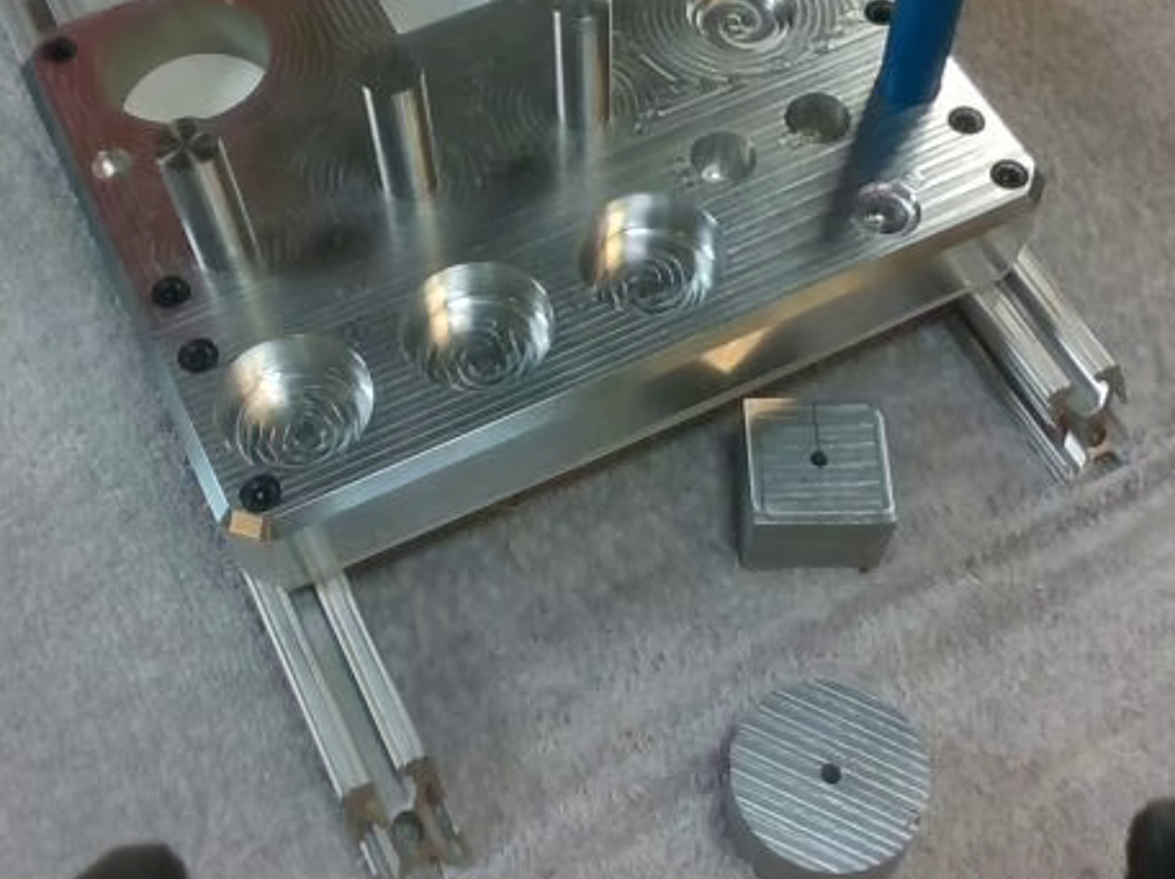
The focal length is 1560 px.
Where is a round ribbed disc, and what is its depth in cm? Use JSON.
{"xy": [831, 769], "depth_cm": 38.6}
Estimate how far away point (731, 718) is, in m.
0.42
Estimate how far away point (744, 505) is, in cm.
43.1
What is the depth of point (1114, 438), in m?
0.46
